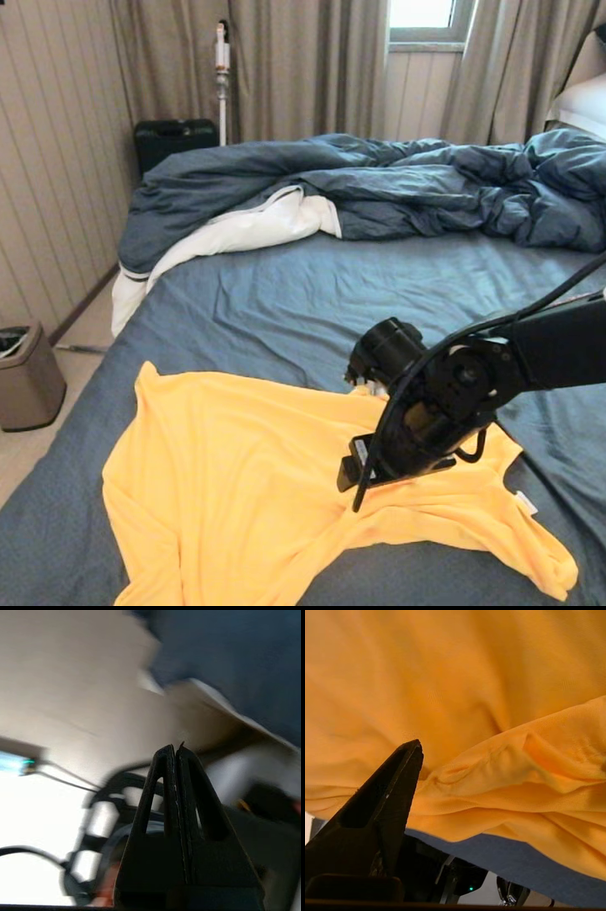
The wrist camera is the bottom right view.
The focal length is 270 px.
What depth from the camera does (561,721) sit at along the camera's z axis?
113mm

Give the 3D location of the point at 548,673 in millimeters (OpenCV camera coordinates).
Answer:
(42, -39, 115)

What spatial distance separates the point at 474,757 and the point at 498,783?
1.7 centimetres

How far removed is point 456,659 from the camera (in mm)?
125

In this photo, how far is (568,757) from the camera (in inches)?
4.49

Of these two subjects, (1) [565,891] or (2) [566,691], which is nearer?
(2) [566,691]

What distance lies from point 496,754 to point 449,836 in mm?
64

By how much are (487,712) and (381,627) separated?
0.204 feet

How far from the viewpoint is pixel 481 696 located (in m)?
0.130

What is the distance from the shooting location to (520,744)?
11.5cm

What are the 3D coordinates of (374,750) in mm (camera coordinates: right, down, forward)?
(-45, -6, 162)

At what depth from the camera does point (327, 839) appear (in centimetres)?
7.4

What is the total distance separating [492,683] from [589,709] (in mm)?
46

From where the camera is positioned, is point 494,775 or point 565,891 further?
point 565,891

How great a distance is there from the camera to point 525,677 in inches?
4.70

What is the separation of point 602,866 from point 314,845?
0.134 m

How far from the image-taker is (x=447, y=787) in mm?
138

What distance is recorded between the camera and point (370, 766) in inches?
6.55

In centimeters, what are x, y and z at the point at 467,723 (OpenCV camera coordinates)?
(0.7, -1.9, 13.8)

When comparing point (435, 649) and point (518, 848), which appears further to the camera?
point (518, 848)
